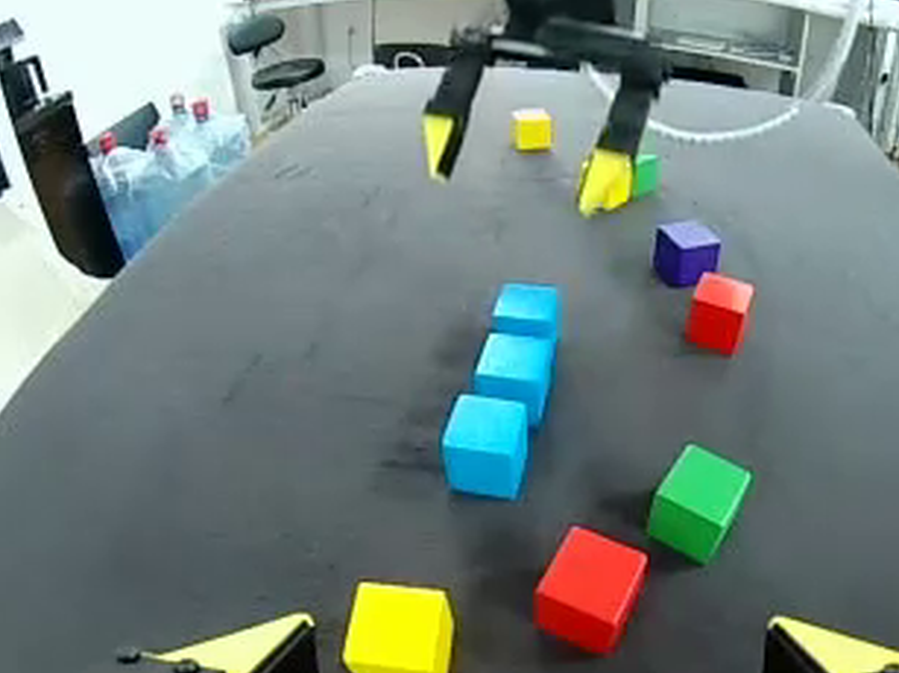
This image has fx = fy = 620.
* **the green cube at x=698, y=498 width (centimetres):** 3
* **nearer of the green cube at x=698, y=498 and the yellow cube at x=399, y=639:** yellow cube
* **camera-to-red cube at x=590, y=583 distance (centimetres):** 21
